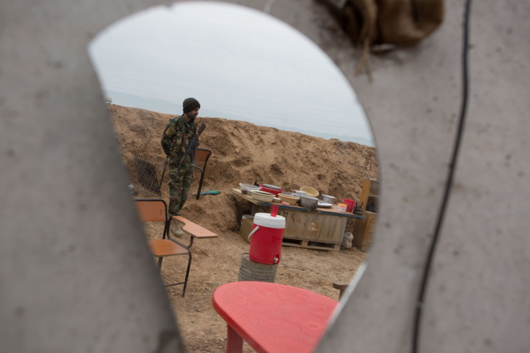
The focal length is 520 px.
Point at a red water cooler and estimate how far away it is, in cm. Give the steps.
Pixel: (266, 238)
Edge pixels: (263, 263), (269, 214)
Span in the image = √((269 - 263)² + (263 - 214)²) = 49 px
Real span ≈ 46.7 cm
Distance from the camera = focal length · real span / span in the image = 520 · 46.7 / 49 = 495.6 cm
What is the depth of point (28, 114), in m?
2.43
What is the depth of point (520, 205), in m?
2.64
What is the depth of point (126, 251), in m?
2.52
